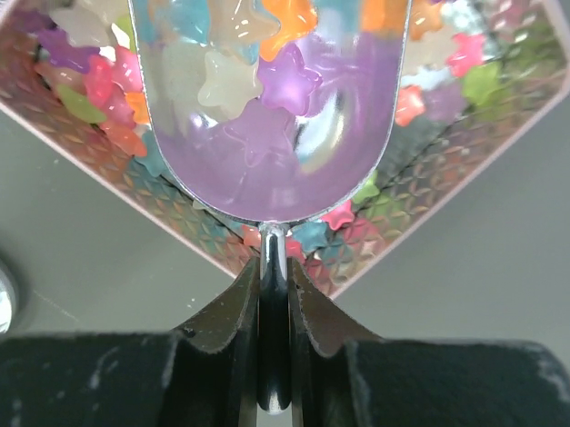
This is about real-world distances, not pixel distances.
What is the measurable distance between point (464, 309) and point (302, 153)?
0.714 feet

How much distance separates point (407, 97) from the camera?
0.185m

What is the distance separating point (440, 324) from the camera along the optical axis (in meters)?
0.267

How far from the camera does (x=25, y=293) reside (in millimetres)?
204

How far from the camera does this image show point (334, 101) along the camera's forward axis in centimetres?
11.1

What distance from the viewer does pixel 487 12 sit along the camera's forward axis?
0.168 metres

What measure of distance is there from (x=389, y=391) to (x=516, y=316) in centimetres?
31.0

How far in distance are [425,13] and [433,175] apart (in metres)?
0.078

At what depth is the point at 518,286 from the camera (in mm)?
265

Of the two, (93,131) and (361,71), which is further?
(93,131)

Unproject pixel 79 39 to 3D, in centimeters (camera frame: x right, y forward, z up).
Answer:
(-8.6, 14.8, 7.3)

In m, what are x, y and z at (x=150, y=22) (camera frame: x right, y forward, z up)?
(-0.037, 0.099, 0.053)

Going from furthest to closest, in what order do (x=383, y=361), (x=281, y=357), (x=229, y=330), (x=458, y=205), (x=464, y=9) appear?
(x=458, y=205) → (x=464, y=9) → (x=281, y=357) → (x=229, y=330) → (x=383, y=361)

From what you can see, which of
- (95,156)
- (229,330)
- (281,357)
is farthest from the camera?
(95,156)

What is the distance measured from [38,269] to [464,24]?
0.853ft

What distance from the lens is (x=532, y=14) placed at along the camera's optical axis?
0.155m

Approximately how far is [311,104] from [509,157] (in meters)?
0.168

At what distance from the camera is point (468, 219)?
0.231 meters

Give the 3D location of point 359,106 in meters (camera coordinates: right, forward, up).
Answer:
(0.024, 0.113, 0.034)

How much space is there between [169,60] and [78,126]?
0.234 feet

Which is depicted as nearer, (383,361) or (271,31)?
(383,361)

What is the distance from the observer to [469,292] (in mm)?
259

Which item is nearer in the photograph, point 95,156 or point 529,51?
point 95,156
